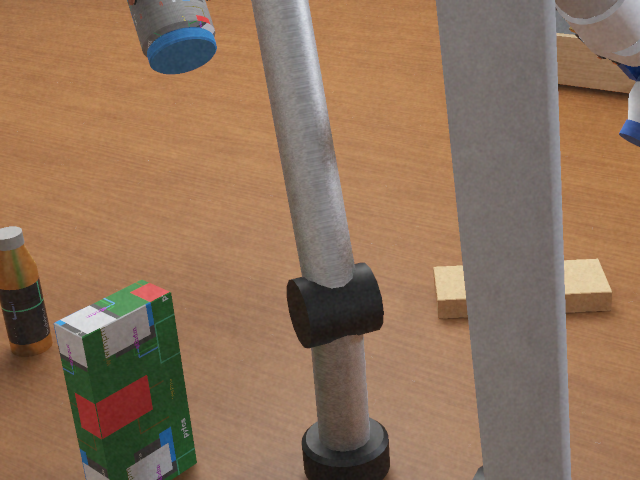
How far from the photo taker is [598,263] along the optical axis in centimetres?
120.9

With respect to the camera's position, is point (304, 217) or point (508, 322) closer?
point (508, 322)

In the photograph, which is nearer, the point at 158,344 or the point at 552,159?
the point at 552,159

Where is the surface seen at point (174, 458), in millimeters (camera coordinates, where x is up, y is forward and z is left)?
(-189, 956, 126)

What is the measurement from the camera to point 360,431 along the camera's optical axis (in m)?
0.920

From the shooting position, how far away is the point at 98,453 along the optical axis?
0.902 m

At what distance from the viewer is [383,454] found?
0.927m

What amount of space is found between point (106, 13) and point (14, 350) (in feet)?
4.839

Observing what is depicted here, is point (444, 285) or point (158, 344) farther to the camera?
point (444, 285)

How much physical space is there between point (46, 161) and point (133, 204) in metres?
0.247

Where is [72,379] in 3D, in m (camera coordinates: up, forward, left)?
(-0.112, 0.885, 0.199)

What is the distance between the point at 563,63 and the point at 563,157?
28.8cm

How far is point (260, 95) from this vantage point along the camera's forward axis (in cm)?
188.9

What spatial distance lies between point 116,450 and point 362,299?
24.0 centimetres

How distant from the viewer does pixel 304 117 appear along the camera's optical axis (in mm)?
839

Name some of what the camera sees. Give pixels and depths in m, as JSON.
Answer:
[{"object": "box", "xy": [127, 386], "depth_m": 0.894}, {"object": "bottle", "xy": [22, 297], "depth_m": 1.137}]

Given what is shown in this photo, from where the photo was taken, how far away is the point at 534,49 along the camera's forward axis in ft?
1.529

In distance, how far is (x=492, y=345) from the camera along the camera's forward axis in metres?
0.566
